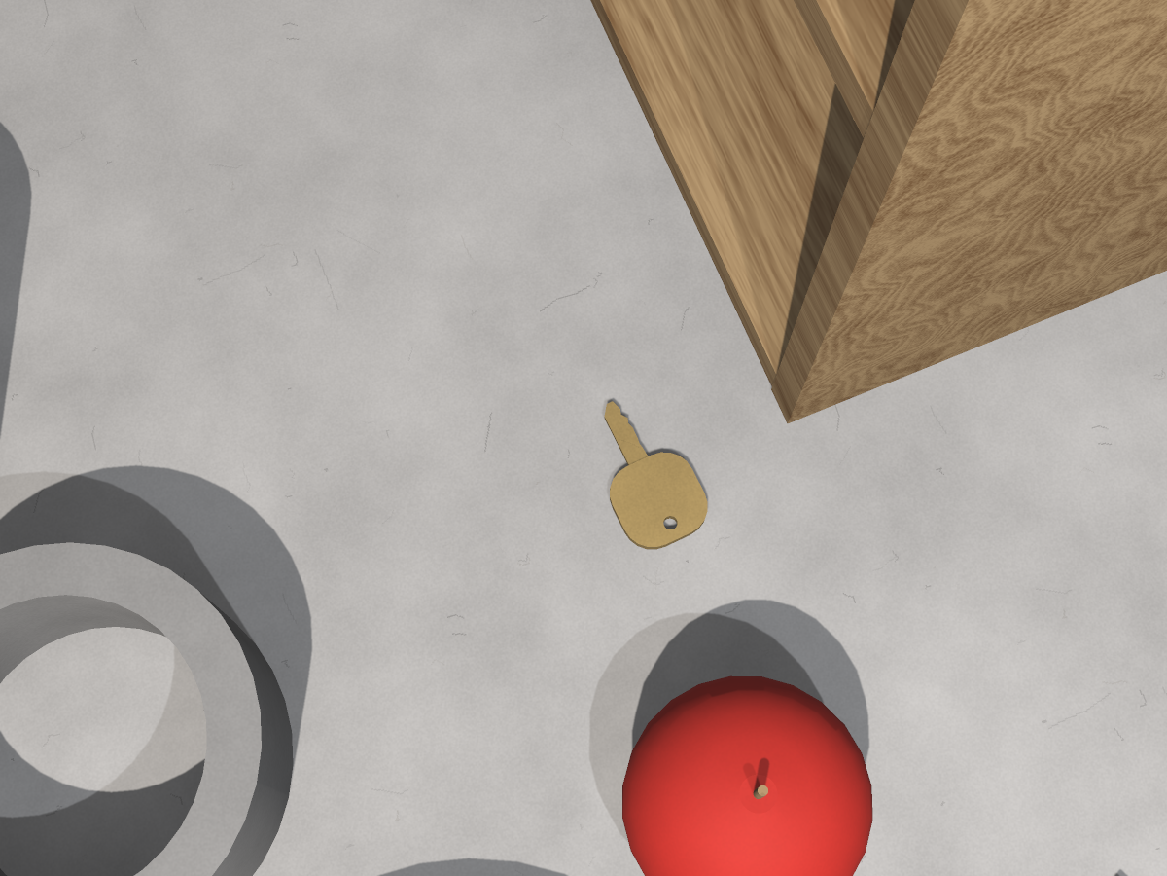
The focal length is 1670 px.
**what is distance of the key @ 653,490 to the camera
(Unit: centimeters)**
About 47.7cm

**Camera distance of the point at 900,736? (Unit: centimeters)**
About 46.1cm

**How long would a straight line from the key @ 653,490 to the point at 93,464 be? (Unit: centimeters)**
About 16.1cm

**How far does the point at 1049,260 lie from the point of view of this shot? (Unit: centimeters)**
About 43.2cm

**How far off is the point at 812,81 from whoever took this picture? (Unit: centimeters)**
About 50.4cm

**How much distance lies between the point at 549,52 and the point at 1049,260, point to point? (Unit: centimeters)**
About 17.3cm

